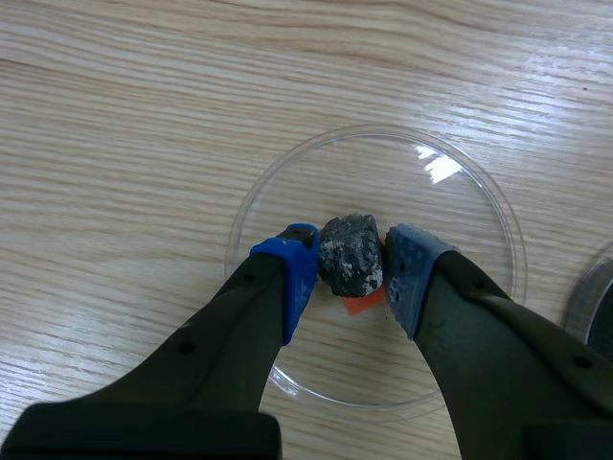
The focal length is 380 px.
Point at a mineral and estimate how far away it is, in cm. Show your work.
Position in the image: (350, 255)
Opposite edges: (348, 215), (352, 297)
Apparent size = sqrt((352 - 348)**2 + (297 - 215)**2) = 82 px
True size ~ 3.0 cm
Depth = focal length * true size / apparent size = 380 * 3.0 / 82 = 13.9 cm
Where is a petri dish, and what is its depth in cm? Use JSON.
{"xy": [287, 191], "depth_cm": 13.2}
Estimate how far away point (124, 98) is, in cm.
13.5
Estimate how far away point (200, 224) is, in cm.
13.5
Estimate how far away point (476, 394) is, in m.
0.09
